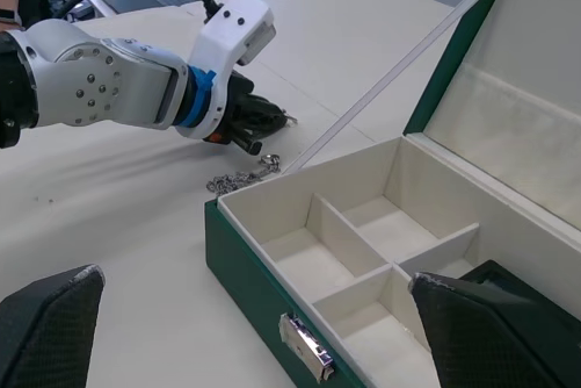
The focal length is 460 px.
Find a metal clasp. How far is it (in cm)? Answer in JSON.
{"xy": [297, 336], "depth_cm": 22.2}
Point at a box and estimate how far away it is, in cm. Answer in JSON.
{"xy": [318, 249], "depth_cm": 33.5}
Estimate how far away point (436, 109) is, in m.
0.336
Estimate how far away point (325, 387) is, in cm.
22.9
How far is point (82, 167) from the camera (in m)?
0.411
